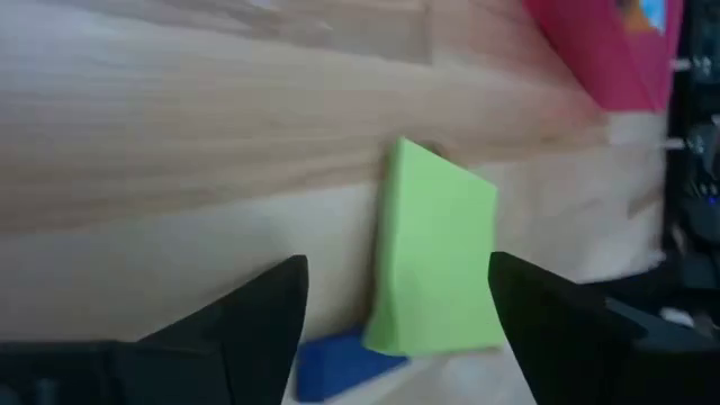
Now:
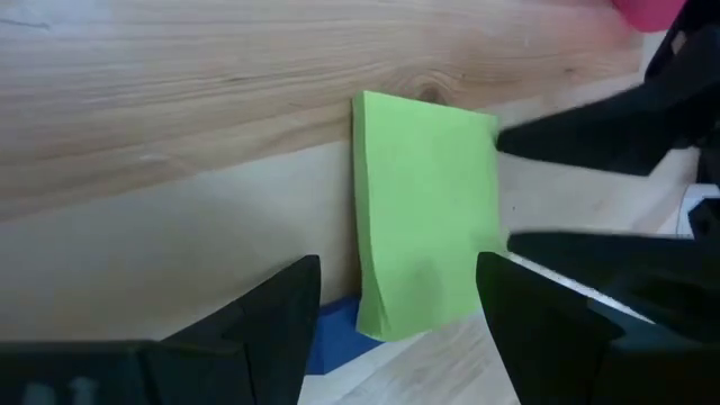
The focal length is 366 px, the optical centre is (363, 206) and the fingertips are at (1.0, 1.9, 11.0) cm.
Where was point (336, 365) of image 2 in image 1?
[336, 390]
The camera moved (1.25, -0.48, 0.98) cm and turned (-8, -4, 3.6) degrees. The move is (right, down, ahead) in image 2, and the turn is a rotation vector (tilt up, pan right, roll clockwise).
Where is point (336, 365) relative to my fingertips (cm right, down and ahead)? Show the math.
Match in image 1: (336, 390)
Lens distortion: small
Corrected for the turn = (336, 390) rotated by (8, 4, -3.6) degrees = (372, 330)
Parallax in x = 372 - 336 = 36 px
Pixels from centre = 372 - 363 = 9 px
Depth = (focal length * move right - pixels from centre * move ahead) / parallax = (366 * 1.25 - 9 * 0.98) / 36 = (457.5 - 8.82) / 36 = 448.68 / 36 = 12.5 cm
Right of the camera = (x - centre x) * depth / focal length = (336 - 363) * 12.5 / 366 = -0.9 cm
Down from the camera = (y - centre y) * depth / focal length = (365 - 206) * 12.5 / 366 = 5.4 cm
Offset = (right, down, depth) - fingertips = (-0.9, 5.4, 12.5) - (1.0, 1.9, 11.0) = (-1.9, 3.5, 1.5) cm
Would the fingertips close on that exact spot? no
